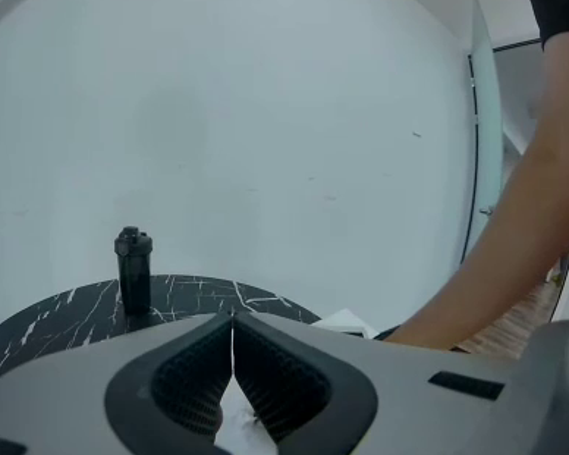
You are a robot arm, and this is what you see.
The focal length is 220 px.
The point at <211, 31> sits 0.65 metres from the camera.
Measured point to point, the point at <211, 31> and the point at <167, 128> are 0.44 metres apart.
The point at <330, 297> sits 1.22 metres from the camera.
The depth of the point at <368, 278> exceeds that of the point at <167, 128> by 0.67 metres.
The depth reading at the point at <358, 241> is 1.23 metres.
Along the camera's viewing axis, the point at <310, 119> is 0.93 metres out.
